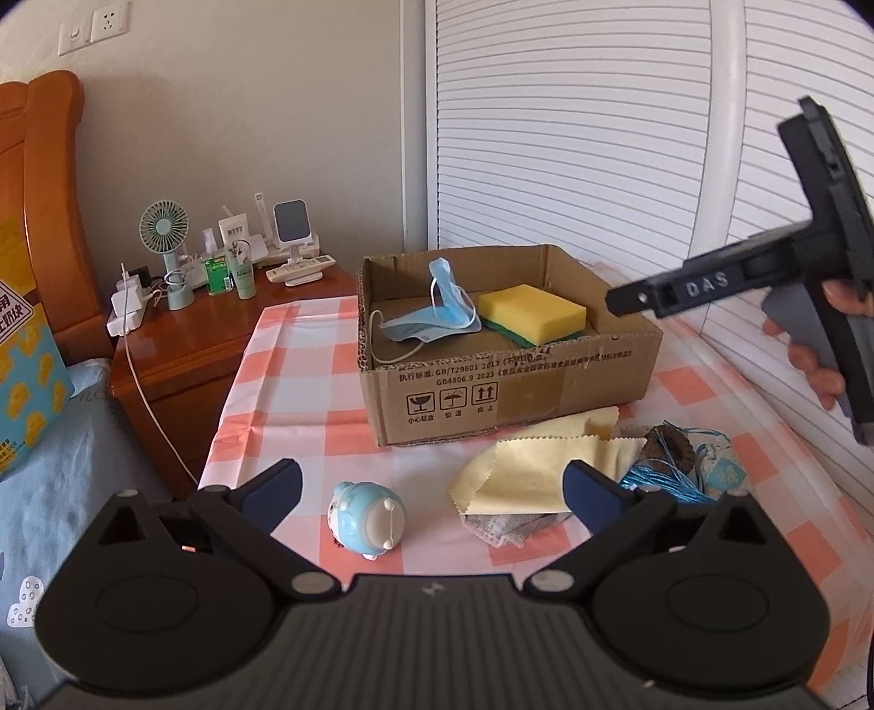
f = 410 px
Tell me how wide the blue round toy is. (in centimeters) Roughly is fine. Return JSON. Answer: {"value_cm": 5}
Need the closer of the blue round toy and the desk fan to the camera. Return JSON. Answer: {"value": "blue round toy"}
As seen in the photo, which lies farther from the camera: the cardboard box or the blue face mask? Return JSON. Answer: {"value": "blue face mask"}
